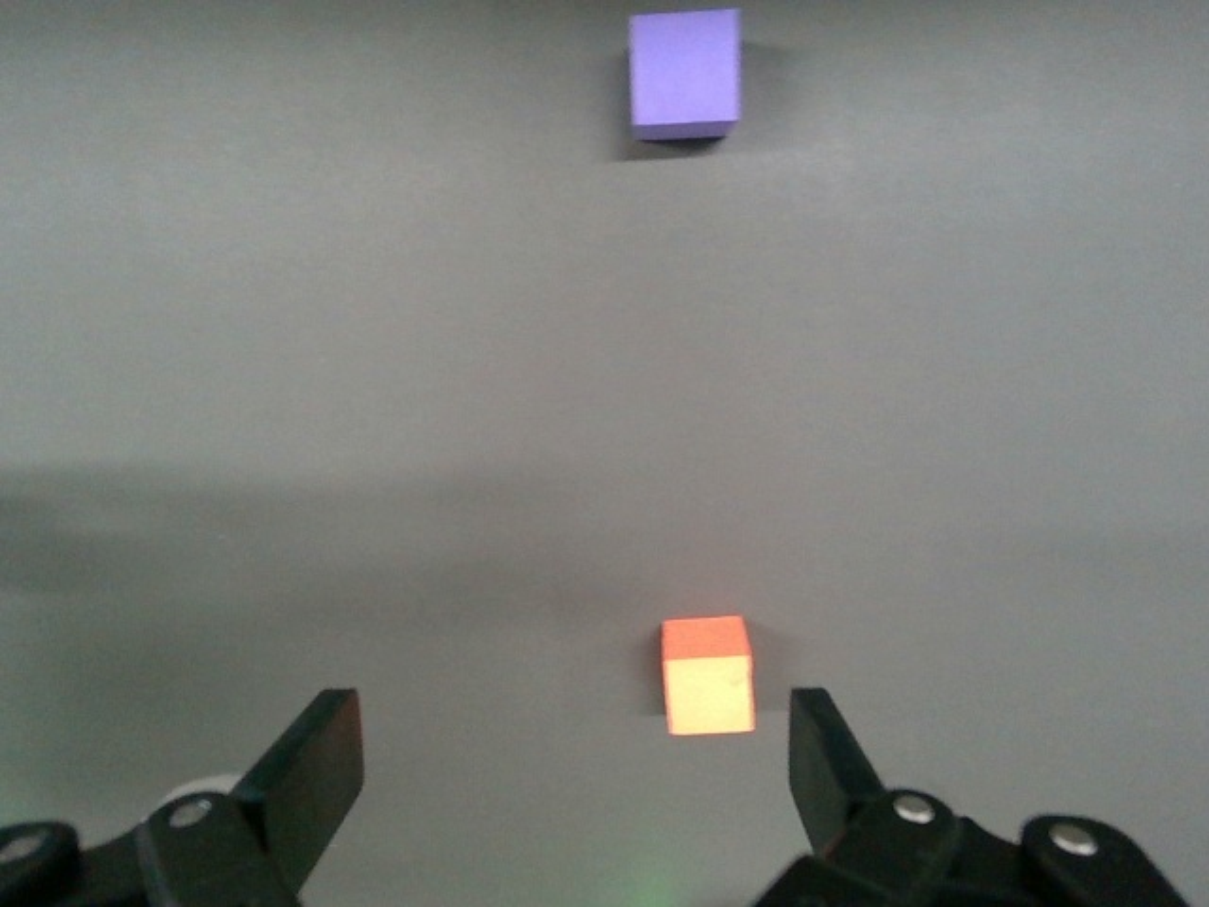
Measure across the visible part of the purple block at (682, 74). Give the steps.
Real size ≈ 6.4 cm
Edges: (631, 74), (739, 74)
Apparent size = 739 - 631 = 108 px
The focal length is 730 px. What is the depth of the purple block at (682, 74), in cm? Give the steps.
Distance = focal length · real size / apparent size = 730 · 6.4 / 108 = 43.3 cm
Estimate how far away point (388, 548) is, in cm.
57.9
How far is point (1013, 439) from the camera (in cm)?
53.1
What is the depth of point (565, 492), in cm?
56.0
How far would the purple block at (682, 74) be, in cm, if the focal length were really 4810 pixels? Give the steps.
Distance = focal length · real size / apparent size = 4810 · 6.4 / 108 = 285.0 cm
